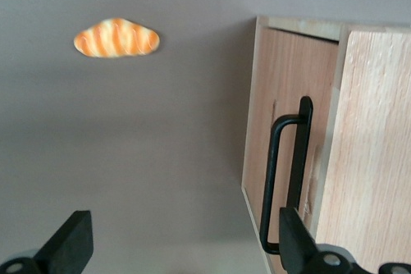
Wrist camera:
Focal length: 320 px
(1) What is the remaining forward travel for the fingers to reach the top drawer at (291,142) (inches)?
Solution: Approx. 8.4 inches
(2) Horizontal alignment with the top drawer at (291,142) requires moving which way, left or right?
Solution: Right
